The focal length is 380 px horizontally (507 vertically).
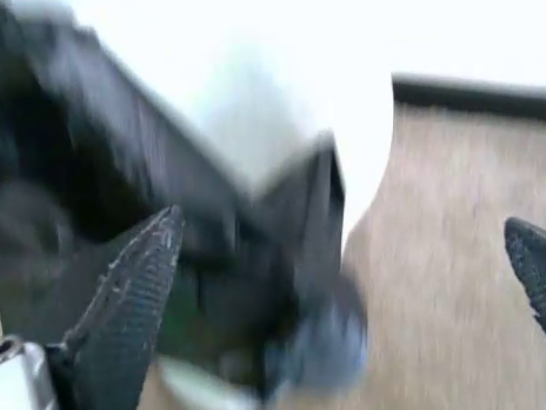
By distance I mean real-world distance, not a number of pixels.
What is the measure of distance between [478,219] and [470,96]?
180 millimetres

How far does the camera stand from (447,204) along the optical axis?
0.58 metres

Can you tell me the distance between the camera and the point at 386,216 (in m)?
0.57

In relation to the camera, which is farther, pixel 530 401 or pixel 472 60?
pixel 472 60

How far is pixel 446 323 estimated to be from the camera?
0.49 m

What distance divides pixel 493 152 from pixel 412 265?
9.31 inches

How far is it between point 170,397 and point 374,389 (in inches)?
9.53

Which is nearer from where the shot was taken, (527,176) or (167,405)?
(167,405)

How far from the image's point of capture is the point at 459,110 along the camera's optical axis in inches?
26.13

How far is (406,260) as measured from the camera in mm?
535

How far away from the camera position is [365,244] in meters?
0.55

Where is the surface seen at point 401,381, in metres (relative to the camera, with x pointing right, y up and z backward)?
(0.157, -0.161, -0.454)

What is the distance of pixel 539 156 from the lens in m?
0.62

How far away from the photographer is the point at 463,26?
22.59 inches

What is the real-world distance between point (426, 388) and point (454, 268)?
144mm

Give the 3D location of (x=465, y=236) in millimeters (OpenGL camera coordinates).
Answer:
(285, -34, -549)

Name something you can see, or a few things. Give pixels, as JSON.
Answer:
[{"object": "bag", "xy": [97, 166]}]
